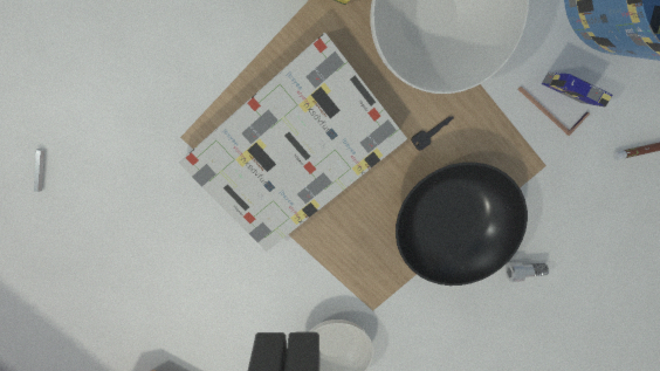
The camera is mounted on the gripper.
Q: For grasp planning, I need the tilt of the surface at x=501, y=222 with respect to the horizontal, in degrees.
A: 44 degrees
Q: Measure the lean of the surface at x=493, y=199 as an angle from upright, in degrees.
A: 53 degrees
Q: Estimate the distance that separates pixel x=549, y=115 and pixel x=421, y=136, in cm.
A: 14.4 centimeters
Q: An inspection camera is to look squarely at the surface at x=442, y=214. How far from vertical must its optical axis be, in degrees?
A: 0 degrees
